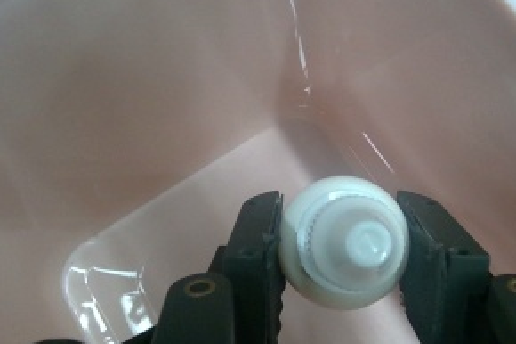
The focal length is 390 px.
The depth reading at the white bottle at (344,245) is 8.1 cm.
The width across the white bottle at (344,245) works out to 2.8 cm.
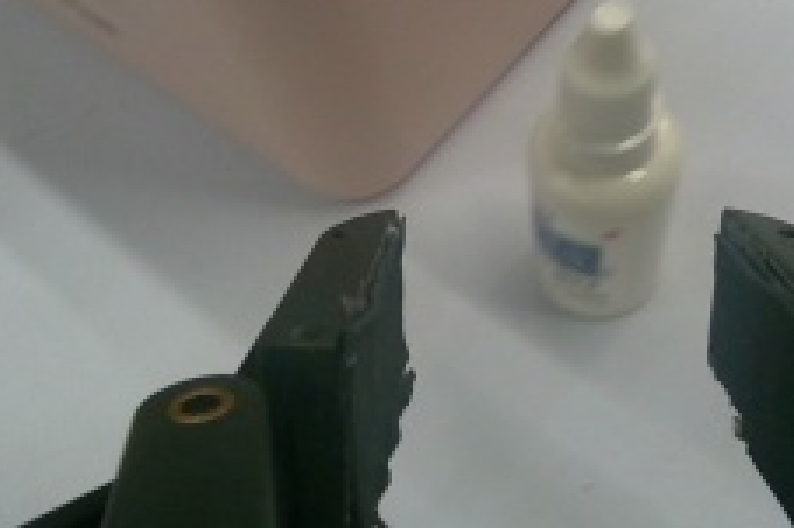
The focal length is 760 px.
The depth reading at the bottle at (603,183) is 14.2 cm.
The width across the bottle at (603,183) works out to 2.9 cm.
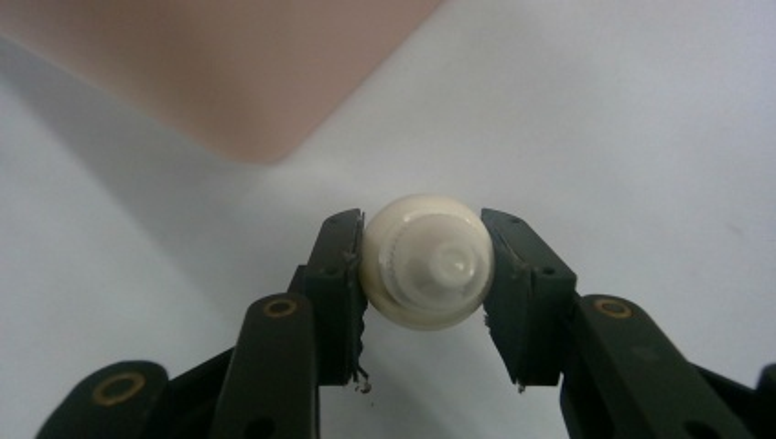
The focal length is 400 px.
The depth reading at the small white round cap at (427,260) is 8.1 cm.
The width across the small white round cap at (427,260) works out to 2.8 cm.
